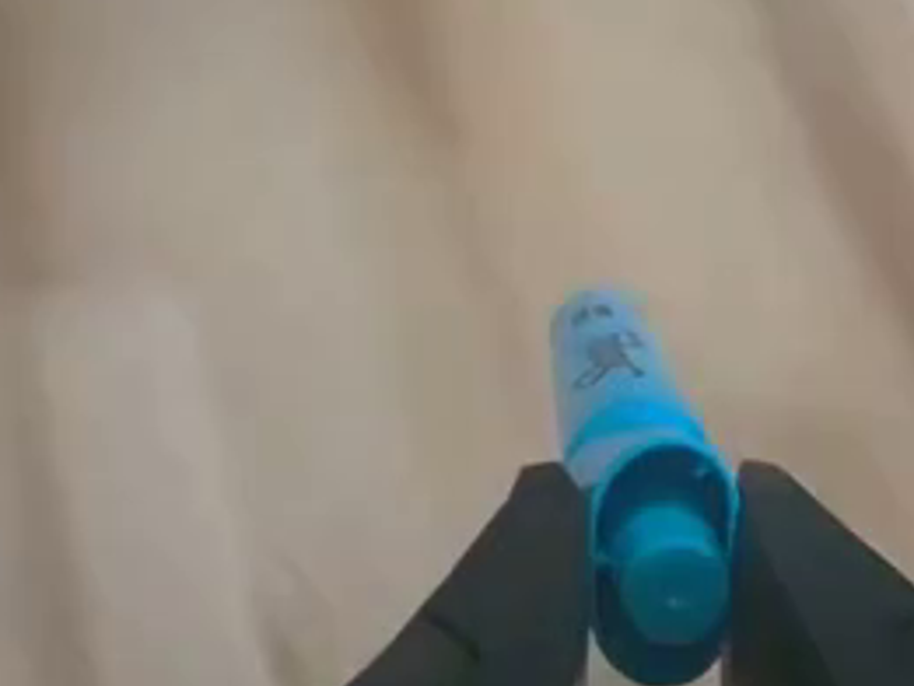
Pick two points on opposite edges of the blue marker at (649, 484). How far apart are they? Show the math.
Real size ≈ 1.3 cm
Endpoints: (584, 496), (729, 470)
Size in the image = sqrt((729 - 584)^2 + (496 - 470)^2) = 147 px
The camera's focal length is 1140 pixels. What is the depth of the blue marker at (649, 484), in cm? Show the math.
Distance from the camera = focal length * real size / size in the image = 1140 * 1.3 / 147 = 10.1 cm
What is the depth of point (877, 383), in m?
0.341
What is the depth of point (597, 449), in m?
0.106
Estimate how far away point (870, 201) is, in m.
0.364
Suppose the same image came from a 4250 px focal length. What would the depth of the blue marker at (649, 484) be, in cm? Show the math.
Distance from the camera = focal length * real size / size in the image = 4250 * 1.3 / 147 = 37.6 cm
